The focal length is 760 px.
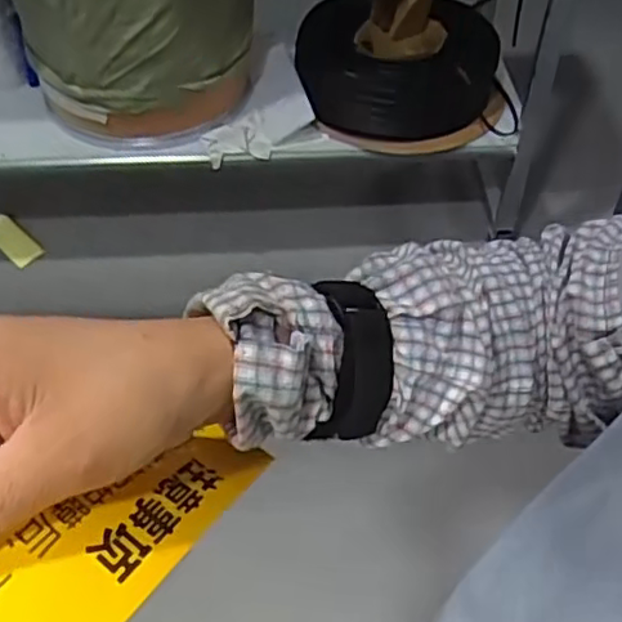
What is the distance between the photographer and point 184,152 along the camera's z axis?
151.6 centimetres

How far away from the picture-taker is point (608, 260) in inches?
13.34

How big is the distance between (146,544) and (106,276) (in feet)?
5.394

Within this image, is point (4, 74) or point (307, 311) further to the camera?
point (4, 74)

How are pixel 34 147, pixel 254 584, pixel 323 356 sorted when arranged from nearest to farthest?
1. pixel 323 356
2. pixel 254 584
3. pixel 34 147

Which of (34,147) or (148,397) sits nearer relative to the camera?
(148,397)

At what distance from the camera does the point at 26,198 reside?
175.0 cm

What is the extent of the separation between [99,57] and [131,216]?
531mm

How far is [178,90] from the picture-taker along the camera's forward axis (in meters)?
1.469

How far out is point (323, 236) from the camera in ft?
6.381

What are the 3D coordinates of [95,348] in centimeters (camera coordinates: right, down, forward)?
(-6.7, 1.2, 24.1)

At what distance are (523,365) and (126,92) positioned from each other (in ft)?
3.994

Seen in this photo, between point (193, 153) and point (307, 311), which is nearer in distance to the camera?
point (307, 311)

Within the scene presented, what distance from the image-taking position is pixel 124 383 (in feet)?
0.767

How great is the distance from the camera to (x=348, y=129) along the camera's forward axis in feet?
5.207

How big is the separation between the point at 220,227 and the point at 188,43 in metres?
0.532

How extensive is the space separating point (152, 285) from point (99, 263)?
0.135 metres

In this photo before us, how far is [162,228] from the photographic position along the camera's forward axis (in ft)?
6.169

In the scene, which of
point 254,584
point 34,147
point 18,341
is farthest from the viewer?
point 34,147

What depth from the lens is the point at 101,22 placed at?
1.309 metres

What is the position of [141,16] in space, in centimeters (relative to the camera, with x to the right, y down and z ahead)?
(-28.2, -49.2, 127.5)

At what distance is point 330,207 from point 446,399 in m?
1.552

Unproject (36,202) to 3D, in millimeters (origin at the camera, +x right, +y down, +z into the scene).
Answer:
(-624, -247, 1763)
